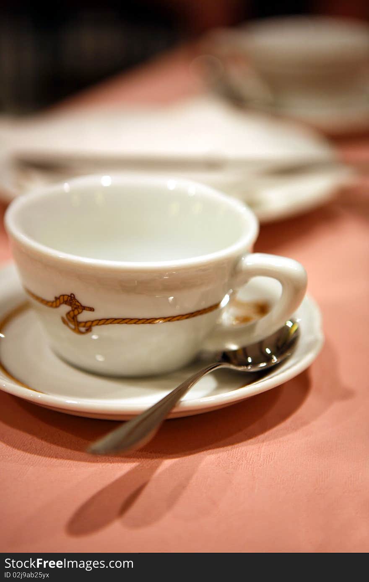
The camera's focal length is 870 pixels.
### Do you know how wide the coffee cup handle at (x=279, y=310) is? Use a full sentence.
Side to side, the width of the coffee cup handle at (x=279, y=310) is about 2.4 cm.

### How far is the coffee cup handle at (x=279, y=310) from me, looking through this camera? Use a full sentence.
From the viewpoint of this photo, the coffee cup handle at (x=279, y=310) is 31.5 cm away.

### Please, the length of the coffee cup handle at (x=279, y=310)? Use a full sentence.
End to end, the coffee cup handle at (x=279, y=310) spans about 4.1 cm.

